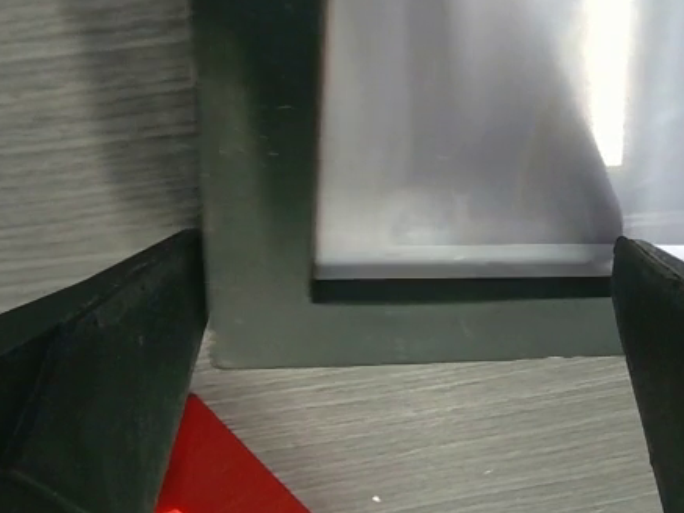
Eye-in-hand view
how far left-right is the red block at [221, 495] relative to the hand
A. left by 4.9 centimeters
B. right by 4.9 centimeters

A.

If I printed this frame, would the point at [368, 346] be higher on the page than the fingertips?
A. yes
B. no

B.

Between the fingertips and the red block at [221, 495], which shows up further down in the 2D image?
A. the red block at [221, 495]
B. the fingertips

A.

